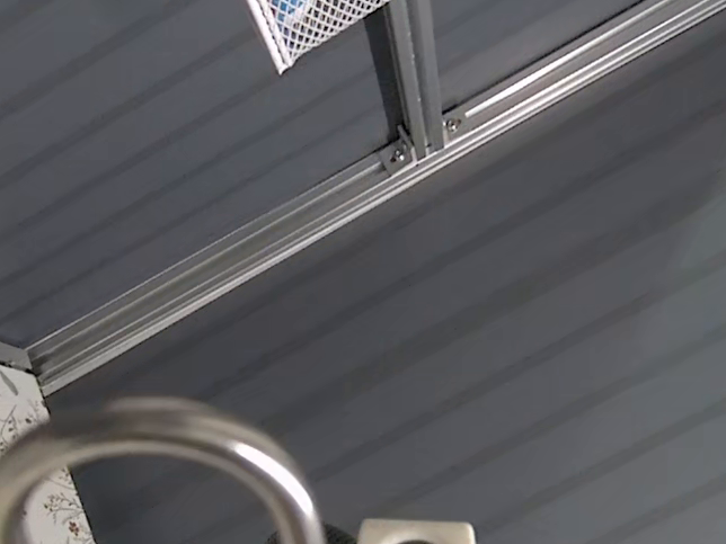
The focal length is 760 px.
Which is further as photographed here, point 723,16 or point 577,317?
point 723,16

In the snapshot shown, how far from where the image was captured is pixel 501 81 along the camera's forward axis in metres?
0.781

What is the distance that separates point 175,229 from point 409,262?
0.232 metres

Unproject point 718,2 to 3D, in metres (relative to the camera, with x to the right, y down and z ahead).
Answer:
(0.338, -0.231, 0.785)

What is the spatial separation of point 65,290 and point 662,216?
0.575m

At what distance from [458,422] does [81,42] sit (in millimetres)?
444

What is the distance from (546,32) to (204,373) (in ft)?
1.483

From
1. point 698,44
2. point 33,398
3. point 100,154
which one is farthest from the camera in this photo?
point 698,44

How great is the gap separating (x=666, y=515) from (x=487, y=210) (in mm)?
321

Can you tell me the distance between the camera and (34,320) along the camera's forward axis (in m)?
0.751

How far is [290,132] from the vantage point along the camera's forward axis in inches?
27.15

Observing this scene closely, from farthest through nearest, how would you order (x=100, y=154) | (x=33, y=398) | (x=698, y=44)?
(x=698, y=44) → (x=33, y=398) → (x=100, y=154)

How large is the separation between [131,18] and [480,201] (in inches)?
15.56

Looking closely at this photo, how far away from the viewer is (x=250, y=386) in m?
0.774

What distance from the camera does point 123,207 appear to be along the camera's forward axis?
2.188 feet

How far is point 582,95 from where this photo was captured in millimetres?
798

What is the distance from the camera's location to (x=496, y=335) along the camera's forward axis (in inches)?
29.32

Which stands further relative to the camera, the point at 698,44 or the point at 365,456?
the point at 698,44

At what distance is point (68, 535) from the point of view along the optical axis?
25.75 inches

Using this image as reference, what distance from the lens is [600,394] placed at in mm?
712

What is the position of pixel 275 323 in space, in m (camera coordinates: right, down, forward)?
(-0.092, 0.056, 0.788)

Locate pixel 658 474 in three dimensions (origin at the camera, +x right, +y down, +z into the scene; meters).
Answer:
(0.270, 0.177, 0.683)
